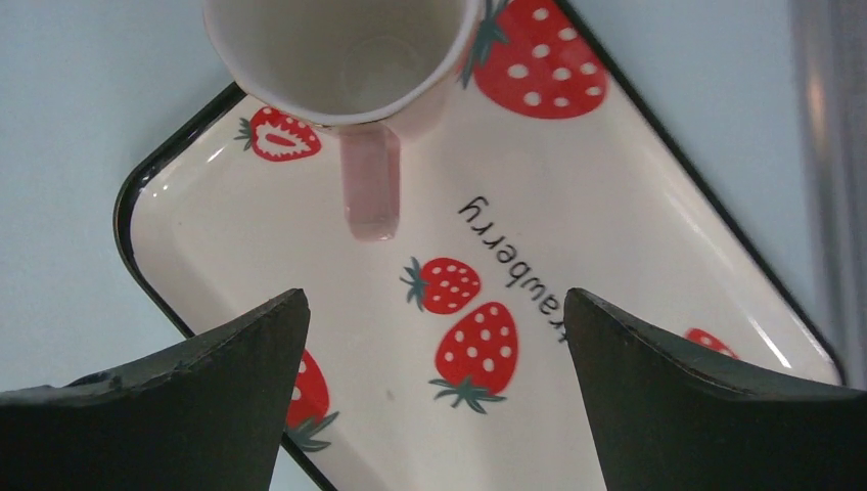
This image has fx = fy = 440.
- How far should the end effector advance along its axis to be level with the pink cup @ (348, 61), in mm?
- 139 mm
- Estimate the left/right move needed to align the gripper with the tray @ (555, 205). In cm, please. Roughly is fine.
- Right: 7 cm
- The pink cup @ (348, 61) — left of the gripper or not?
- Yes
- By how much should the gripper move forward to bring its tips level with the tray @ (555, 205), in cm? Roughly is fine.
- 9 cm
